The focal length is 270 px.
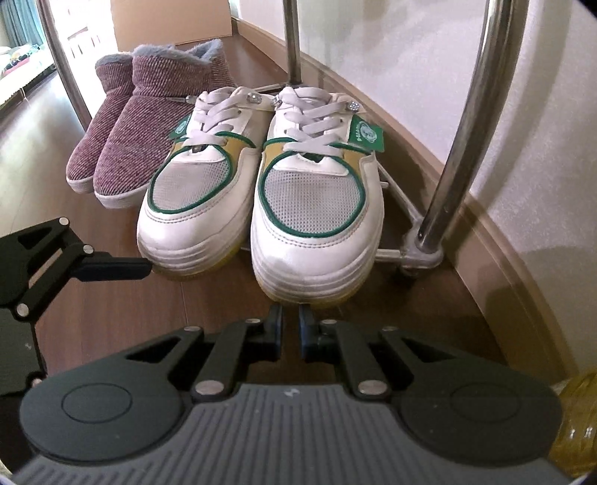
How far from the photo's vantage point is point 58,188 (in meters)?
0.426

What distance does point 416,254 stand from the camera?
0.770ft

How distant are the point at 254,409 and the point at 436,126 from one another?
1.088 ft

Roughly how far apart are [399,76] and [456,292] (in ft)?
0.926

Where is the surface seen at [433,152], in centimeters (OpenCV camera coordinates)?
(16.8, -10.7, 29.4)

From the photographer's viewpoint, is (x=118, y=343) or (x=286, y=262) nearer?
(x=286, y=262)

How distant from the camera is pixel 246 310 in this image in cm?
26.2

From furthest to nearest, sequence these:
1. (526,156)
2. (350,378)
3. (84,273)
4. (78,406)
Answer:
(526,156) > (84,273) > (350,378) > (78,406)

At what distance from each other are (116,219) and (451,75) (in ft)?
1.524

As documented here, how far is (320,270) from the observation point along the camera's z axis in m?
0.116

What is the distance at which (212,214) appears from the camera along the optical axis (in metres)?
0.139

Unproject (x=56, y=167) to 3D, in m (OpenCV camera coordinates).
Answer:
(-0.566, -0.180, 0.477)

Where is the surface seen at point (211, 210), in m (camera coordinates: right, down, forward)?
(-0.041, -0.016, 0.139)

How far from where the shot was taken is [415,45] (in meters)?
0.253

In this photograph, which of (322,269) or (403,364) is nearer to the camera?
(403,364)

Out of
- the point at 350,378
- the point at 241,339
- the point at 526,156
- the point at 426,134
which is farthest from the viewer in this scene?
the point at 426,134

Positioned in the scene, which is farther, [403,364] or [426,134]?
[426,134]

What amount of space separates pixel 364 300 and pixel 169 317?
194mm

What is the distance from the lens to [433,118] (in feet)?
0.905

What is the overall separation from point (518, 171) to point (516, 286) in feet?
0.367

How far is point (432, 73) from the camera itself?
24.7 cm

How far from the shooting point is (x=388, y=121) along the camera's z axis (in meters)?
0.352

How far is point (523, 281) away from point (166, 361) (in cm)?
29.1
